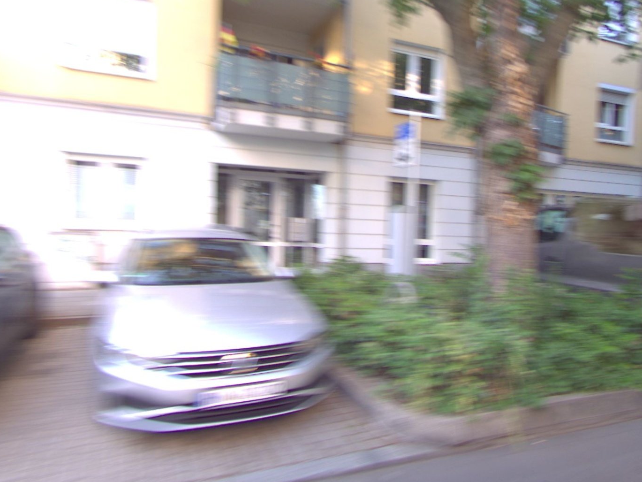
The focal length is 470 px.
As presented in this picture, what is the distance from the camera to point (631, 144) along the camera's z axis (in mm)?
13914

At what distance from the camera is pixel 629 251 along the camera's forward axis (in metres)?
6.60

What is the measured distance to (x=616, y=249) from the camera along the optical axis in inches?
265

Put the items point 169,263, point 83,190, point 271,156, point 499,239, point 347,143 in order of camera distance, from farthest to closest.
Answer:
point 347,143, point 271,156, point 83,190, point 169,263, point 499,239

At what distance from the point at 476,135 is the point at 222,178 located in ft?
28.3

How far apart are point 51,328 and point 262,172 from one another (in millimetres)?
6102

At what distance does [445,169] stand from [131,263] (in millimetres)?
8319

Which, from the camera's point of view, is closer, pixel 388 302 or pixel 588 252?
pixel 388 302

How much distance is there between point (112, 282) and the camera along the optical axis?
13.8 feet

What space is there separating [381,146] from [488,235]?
6.30 metres

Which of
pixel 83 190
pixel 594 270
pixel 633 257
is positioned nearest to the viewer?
pixel 633 257

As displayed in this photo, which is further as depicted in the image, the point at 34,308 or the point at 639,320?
the point at 34,308

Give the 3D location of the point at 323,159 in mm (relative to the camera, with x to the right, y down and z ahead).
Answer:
(56, -1706, 10167)

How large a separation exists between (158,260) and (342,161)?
5814 mm

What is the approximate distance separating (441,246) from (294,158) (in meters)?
4.25

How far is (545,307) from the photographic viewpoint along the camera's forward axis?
5006 mm

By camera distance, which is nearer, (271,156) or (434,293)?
(434,293)

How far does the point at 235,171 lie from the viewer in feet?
35.5

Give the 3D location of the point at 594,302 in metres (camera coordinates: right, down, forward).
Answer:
(3.27, 0.70, 5.60)

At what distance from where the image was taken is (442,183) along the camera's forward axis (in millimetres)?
11407

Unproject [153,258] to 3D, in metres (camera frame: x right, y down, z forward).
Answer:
(-2.07, 0.21, 5.69)

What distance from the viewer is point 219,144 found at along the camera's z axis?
9310 mm

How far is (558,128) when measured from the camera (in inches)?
481
